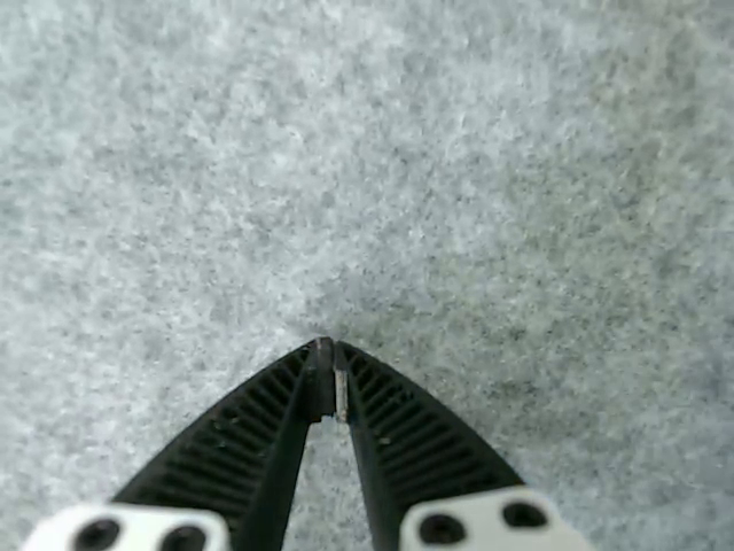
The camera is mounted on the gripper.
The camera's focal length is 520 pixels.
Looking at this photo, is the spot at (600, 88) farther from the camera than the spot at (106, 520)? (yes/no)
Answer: yes
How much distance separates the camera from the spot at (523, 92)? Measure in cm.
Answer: 11.5
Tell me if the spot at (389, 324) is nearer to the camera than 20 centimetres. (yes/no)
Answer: yes
